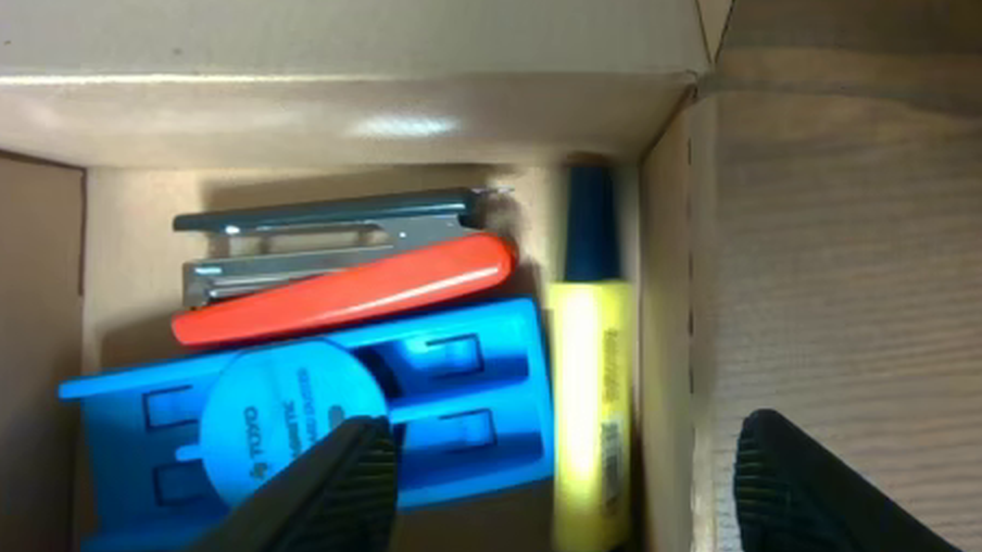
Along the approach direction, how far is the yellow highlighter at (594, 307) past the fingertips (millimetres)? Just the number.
99

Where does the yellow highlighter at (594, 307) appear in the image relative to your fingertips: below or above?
above

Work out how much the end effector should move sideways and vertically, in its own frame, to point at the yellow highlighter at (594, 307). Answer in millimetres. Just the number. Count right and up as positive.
(9, -38)

